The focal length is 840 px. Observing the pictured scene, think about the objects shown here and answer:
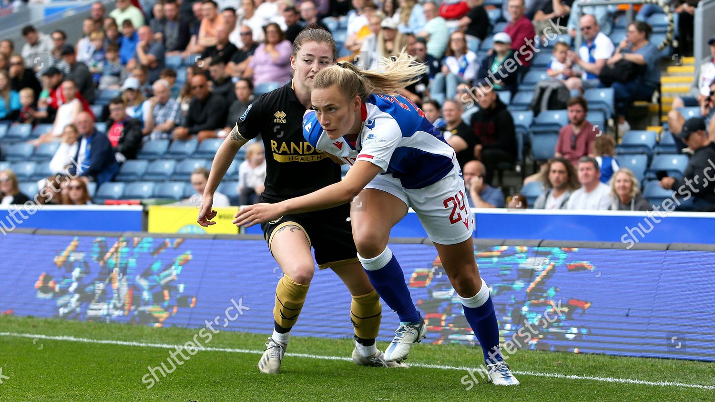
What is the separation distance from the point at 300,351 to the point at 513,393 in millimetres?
2065

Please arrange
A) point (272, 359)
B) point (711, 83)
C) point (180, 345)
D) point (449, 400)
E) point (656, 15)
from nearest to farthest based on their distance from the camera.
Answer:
point (449, 400) → point (272, 359) → point (180, 345) → point (711, 83) → point (656, 15)

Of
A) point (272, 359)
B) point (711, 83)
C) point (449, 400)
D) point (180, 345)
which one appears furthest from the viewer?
point (711, 83)

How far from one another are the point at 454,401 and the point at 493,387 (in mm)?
416

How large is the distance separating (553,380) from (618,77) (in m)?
6.29

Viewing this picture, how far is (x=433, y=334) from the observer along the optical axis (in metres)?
6.41

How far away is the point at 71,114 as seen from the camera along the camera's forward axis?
1355cm

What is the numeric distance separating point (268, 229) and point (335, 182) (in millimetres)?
521

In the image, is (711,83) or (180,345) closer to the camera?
(180,345)

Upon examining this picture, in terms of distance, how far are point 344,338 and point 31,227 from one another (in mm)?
4898

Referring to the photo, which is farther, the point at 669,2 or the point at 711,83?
the point at 669,2

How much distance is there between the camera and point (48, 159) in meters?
13.7

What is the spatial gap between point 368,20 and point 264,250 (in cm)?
652

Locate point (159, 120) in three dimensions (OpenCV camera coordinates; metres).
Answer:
(-3.11, -1.26, 13.23)

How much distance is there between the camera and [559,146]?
30.8ft

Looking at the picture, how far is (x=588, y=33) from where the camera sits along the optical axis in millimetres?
10727

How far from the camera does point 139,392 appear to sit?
14.8ft

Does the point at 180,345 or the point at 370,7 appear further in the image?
the point at 370,7

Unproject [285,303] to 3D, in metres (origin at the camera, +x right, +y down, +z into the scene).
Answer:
(-0.43, 0.62, 5.09)

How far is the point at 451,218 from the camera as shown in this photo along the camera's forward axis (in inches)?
180

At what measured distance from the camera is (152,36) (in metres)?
15.6

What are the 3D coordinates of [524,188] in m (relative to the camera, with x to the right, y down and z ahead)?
(1.84, -0.14, 9.29)

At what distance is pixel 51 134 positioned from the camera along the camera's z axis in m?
14.1
